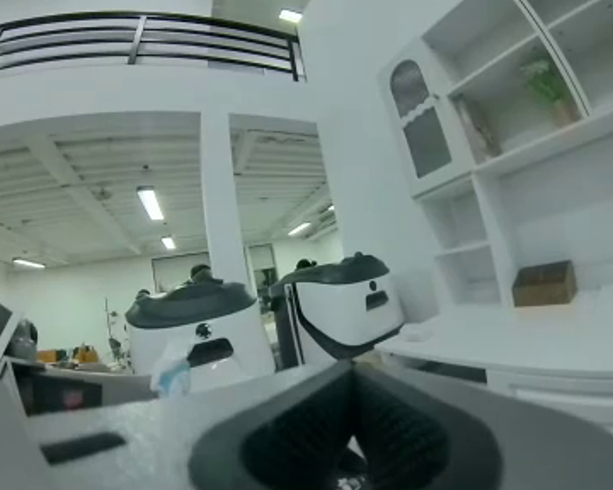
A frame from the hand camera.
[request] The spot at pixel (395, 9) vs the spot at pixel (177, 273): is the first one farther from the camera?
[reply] No.
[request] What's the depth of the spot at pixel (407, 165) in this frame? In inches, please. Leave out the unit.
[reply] 38.6
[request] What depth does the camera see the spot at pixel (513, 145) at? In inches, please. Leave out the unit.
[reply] 29.1
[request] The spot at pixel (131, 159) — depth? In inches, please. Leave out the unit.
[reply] 95.2
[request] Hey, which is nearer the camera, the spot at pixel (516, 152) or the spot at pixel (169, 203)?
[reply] spot at pixel (516, 152)
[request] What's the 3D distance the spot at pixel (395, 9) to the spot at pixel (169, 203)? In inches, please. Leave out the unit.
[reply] 142.5
